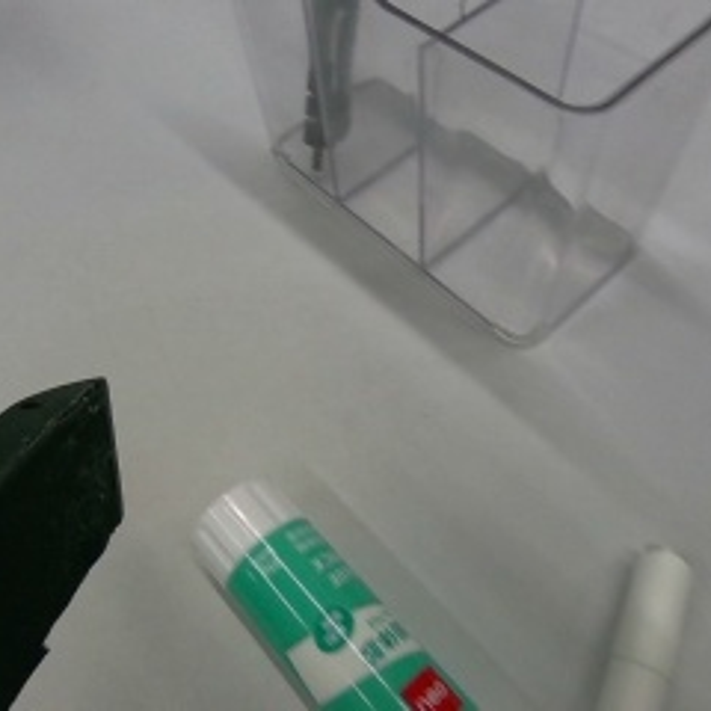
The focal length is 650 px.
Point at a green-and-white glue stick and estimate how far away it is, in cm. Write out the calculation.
Position in the image: (362, 668)
Edges: (285, 660), (366, 587)
Span in the image = sqrt((366 - 285)**2 + (660 - 587)**2) = 109 px
Physical span ~ 2.3 cm
Depth = focal length * physical span / span in the image = 650 * 2.3 / 109 = 13.7 cm
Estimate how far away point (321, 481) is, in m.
0.18
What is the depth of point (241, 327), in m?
0.20
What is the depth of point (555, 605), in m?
0.16
